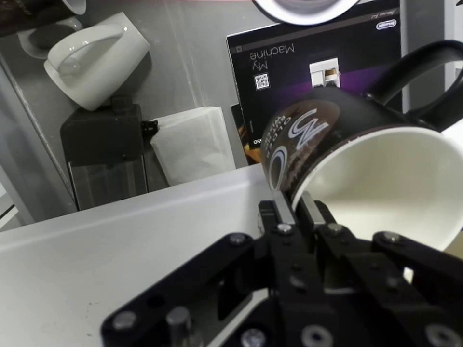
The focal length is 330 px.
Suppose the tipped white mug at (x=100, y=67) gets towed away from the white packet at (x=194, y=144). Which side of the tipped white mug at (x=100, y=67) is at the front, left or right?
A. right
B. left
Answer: B
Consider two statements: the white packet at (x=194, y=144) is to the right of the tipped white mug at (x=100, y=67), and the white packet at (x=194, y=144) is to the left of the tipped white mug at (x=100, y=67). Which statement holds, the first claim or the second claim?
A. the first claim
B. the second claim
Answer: A
